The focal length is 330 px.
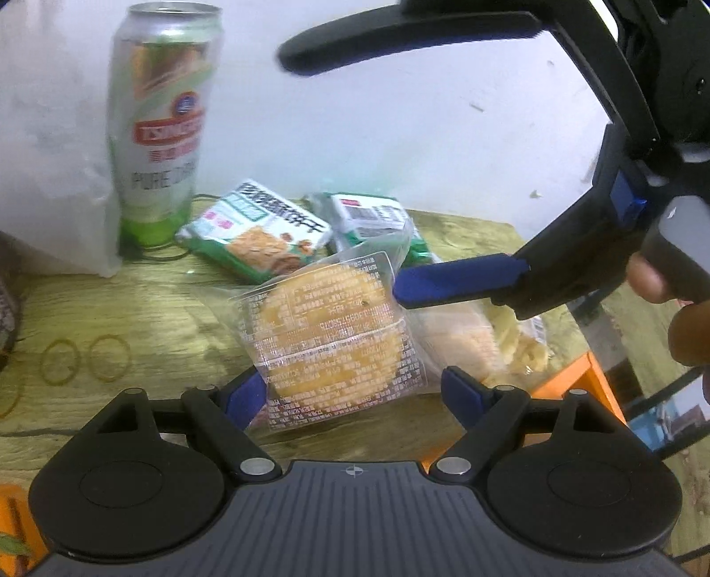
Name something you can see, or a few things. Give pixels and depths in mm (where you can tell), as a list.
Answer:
- tabletop [133, 311]: 176 mm
- orange strip [577, 382]

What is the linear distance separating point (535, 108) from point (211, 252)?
35.7 cm

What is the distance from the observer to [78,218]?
125mm

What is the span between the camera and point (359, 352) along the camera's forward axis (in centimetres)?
14.8

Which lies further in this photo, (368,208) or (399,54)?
(368,208)

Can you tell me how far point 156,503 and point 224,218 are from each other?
194 millimetres

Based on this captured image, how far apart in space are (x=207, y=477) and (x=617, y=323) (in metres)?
0.921

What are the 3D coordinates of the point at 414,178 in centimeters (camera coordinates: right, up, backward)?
(6.2, 11.9, -33.2)

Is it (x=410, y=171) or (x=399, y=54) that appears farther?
(x=410, y=171)

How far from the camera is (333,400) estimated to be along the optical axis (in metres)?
0.145

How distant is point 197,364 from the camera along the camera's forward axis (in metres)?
0.177

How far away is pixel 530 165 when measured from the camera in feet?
1.213

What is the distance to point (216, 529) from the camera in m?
0.041

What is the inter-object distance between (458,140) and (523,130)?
9.4cm

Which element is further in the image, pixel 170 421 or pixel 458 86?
pixel 458 86

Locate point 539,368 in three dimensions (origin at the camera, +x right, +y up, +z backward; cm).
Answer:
(16.4, -6.9, -25.7)

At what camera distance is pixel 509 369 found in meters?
0.253

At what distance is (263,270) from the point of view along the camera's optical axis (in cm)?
19.9
